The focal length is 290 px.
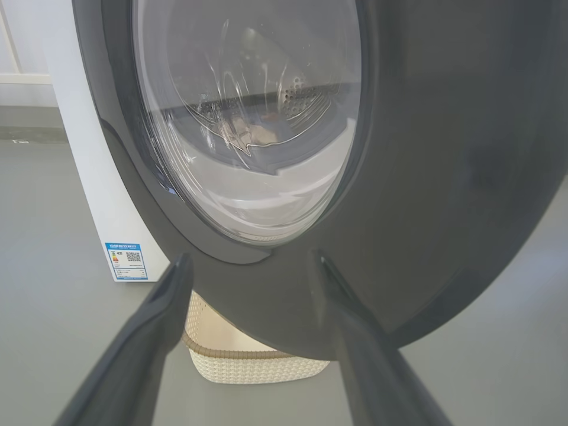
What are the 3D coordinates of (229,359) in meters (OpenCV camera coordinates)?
(-0.073, 0.197, 0.385)

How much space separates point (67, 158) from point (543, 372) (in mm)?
1417

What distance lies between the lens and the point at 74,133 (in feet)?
1.314

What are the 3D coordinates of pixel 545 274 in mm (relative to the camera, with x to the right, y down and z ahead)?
(701, 166, 807)

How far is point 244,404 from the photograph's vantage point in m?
0.452

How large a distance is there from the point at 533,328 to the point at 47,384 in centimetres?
94.6

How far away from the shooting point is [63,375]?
43.5cm

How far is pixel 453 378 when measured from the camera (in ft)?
1.757

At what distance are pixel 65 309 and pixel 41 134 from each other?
822 millimetres

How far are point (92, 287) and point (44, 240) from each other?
0.731ft

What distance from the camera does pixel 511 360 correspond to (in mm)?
582

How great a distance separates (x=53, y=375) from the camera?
432 mm

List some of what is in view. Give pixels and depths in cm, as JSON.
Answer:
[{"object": "cream basket", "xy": [241, 364], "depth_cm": 39.6}]

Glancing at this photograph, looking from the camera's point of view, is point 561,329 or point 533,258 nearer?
point 561,329

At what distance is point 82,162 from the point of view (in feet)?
1.391

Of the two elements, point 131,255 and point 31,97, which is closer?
point 131,255

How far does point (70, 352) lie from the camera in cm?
46.4

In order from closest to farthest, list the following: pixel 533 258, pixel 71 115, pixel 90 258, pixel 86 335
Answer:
pixel 71 115 → pixel 86 335 → pixel 90 258 → pixel 533 258
